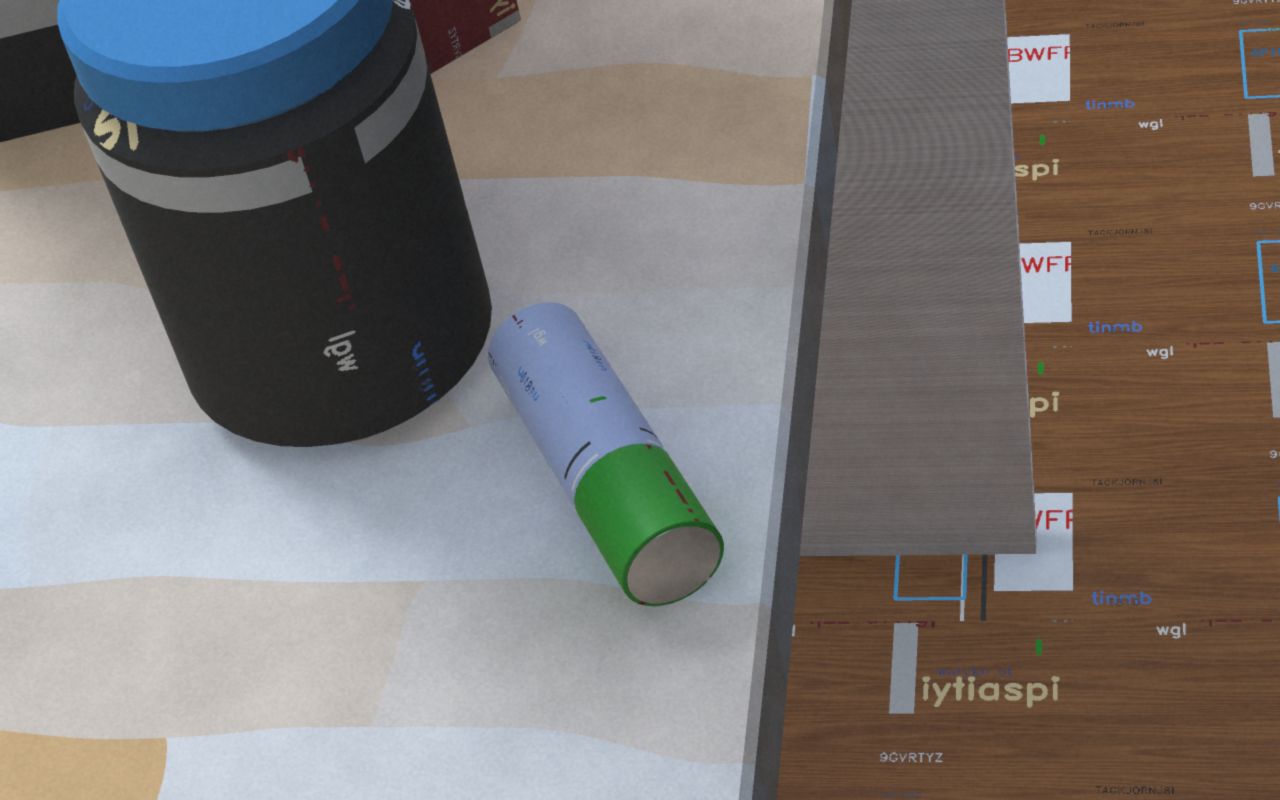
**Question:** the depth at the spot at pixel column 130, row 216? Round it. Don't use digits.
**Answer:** forty-seven centimetres

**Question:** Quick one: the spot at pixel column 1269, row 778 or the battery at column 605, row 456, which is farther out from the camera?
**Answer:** the spot at pixel column 1269, row 778

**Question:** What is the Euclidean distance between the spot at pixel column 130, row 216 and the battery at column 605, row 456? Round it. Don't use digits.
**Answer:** ten centimetres

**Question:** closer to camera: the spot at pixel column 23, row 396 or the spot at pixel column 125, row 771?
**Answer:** the spot at pixel column 125, row 771

